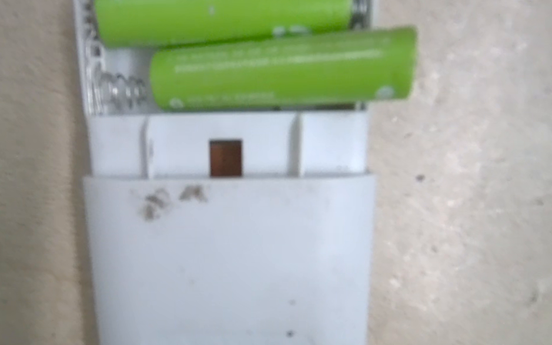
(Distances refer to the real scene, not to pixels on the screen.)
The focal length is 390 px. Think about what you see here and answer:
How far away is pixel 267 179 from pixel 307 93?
14 mm

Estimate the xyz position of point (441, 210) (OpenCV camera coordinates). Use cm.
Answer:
(3.4, 0.8, 8.7)

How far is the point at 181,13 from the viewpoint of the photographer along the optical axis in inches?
2.55

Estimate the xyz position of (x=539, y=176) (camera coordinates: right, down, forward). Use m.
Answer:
(0.053, 0.001, 0.088)

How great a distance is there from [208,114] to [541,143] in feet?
0.22

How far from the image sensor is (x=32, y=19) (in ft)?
0.24

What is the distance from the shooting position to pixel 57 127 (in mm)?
76

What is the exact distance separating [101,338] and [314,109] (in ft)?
0.18

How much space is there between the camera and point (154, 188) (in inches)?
2.47

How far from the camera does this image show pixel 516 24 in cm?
8.3

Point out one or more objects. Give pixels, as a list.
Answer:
- white remote control (231, 325)

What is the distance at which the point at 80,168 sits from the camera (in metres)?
0.08

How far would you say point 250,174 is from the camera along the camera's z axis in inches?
2.64

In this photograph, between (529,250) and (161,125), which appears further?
(529,250)

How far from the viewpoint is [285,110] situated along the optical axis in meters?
0.07

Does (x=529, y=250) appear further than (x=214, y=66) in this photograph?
Yes
